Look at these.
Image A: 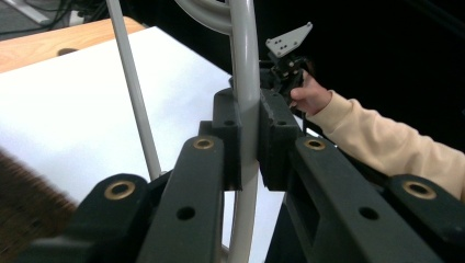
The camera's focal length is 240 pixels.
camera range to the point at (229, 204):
0.387 m
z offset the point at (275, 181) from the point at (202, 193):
0.031 m
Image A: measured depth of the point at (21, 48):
0.448 m
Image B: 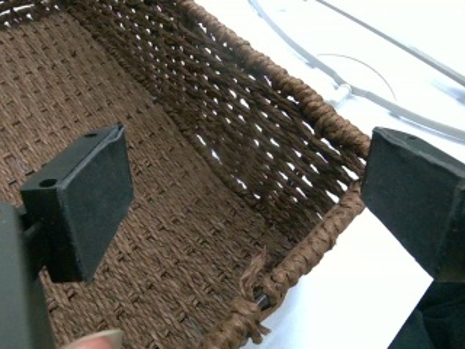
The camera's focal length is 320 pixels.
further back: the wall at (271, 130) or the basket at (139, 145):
the basket
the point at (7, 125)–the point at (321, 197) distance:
0.250 m
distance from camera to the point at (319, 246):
0.109 m
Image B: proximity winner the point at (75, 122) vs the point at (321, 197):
the point at (321, 197)
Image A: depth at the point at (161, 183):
0.077 m
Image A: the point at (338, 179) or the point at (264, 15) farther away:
the point at (264, 15)
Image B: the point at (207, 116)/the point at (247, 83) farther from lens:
the point at (207, 116)
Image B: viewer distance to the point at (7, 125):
0.253 m
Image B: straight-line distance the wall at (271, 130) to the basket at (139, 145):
0.125 m
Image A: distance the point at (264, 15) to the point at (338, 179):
1.413 m
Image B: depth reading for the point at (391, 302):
0.224 m
